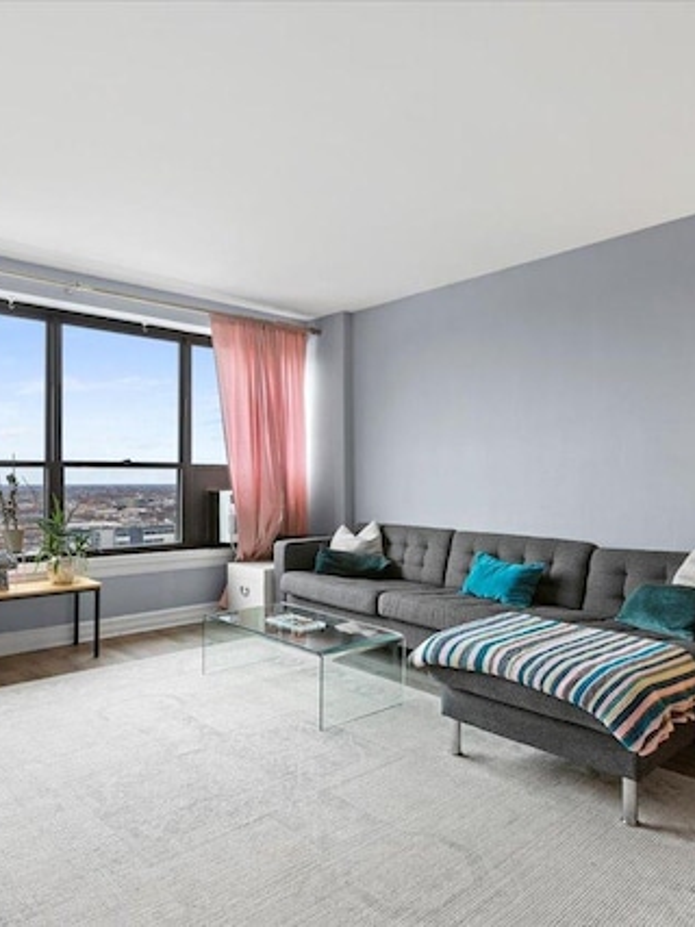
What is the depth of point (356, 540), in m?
4.803
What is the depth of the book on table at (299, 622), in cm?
354.9
